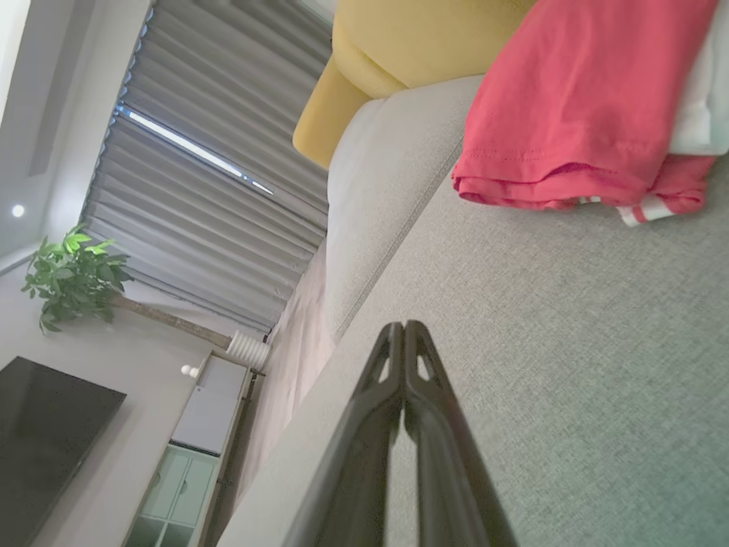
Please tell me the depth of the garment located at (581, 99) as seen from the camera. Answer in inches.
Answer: About 6.5 in.
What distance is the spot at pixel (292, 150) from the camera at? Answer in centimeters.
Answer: About 355.7 cm.
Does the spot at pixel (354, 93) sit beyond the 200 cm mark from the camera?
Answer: Yep.
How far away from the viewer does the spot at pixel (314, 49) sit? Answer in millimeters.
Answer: About 3260 mm.
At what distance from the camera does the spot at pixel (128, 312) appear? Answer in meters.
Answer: About 3.479 m.
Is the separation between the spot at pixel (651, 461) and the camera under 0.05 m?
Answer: Nope.
